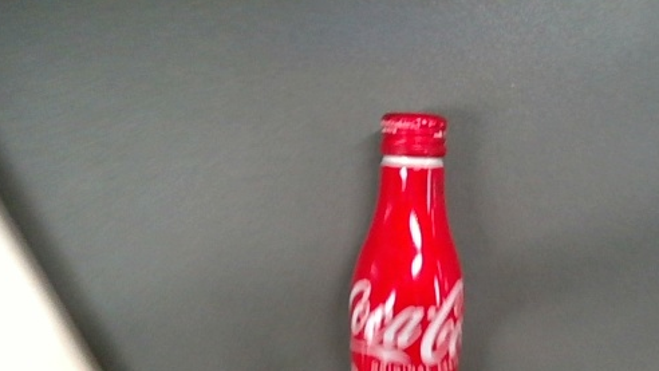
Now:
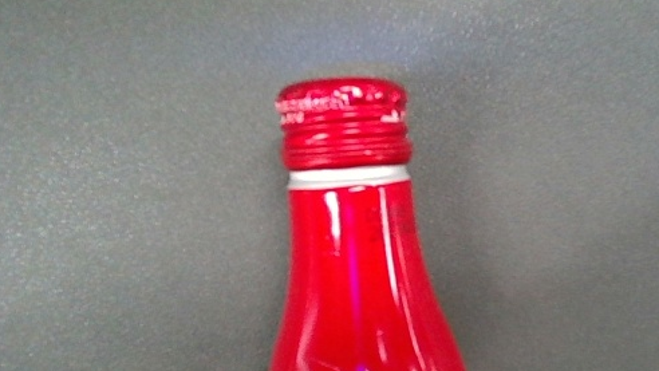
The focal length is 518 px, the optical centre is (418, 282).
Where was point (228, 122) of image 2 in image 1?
[344, 123]
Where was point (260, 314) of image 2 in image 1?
[347, 234]
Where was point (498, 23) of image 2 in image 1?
[502, 82]
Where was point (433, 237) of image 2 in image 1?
[451, 201]
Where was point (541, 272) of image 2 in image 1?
[513, 229]
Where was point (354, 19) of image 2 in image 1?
[421, 73]
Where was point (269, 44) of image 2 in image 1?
[372, 83]
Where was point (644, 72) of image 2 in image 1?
[586, 117]
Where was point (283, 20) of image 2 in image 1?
[381, 70]
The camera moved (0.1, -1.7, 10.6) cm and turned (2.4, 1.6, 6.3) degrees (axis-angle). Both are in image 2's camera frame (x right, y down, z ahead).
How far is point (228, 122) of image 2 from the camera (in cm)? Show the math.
In image 1: (344, 123)
Lens distortion: small
With the camera's turn undone = (344, 123) rotated by (-2.4, -1.6, -6.3) degrees = (314, 155)
Shift in x = 314 - 228 = 86 px
Pixels from centre = 314 - 418 = -104 px
Depth = (focal length × move right - pixels from centre × move ahead) / shift = (518 × 0.1 - (-104) × 10.6) / 86 = (51.8 - (-1102.4)) / 86 = 1154.2 / 86 = 13.4 cm
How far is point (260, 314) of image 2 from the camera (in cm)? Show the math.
In image 1: (347, 234)
Lens distortion: small
With the camera's turn undone = (347, 234) rotated by (-2.4, -1.6, -6.3) degrees = (329, 264)
Shift in x = 329 - 260 = 69 px
Pixels from centre = 329 - 418 = -89 px
Depth = (focal length × move right - pixels from centre × move ahead) / shift = (518 × 0.1 - (-89) × 10.6) / 69 = (51.8 - (-943.4)) / 69 = 995.2 / 69 = 14.4 cm
